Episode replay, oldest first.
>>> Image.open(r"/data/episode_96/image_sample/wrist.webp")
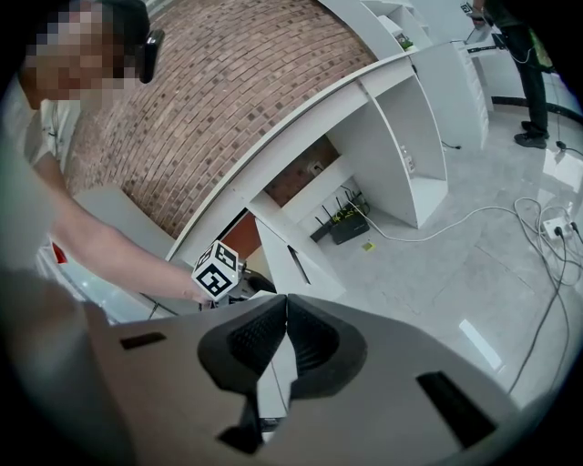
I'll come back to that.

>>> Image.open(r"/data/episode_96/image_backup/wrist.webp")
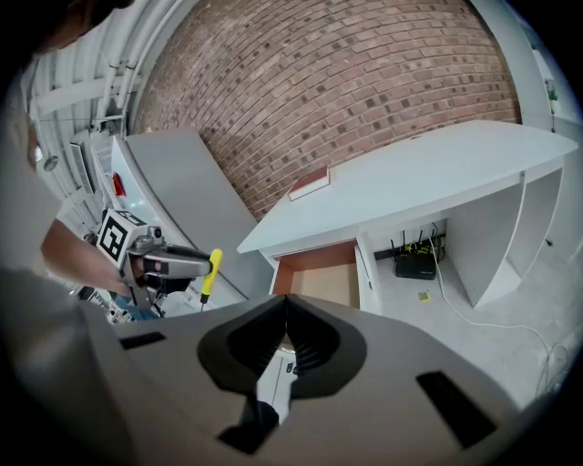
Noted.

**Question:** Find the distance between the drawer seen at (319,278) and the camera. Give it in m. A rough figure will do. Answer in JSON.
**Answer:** {"value_m": 0.48}

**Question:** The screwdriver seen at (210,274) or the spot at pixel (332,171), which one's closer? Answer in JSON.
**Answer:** {"value": "screwdriver seen at (210,274)"}

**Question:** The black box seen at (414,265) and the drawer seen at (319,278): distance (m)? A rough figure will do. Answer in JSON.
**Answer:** {"value_m": 0.73}

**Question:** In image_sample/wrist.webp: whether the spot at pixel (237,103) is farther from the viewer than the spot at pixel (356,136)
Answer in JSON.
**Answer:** {"value": true}

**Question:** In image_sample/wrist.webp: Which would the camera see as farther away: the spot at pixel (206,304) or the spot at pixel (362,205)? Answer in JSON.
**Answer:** {"value": "spot at pixel (362,205)"}

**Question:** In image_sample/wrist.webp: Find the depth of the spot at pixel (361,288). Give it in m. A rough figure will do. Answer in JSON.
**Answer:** {"value_m": 0.63}

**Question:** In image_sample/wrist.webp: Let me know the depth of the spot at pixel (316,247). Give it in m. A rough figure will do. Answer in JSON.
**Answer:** {"value_m": 0.95}

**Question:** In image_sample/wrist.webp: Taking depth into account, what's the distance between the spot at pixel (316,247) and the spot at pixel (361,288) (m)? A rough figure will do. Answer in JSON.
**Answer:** {"value_m": 0.40}

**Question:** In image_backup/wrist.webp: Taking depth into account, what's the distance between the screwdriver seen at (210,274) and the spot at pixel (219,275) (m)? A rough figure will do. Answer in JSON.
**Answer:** {"value_m": 0.58}

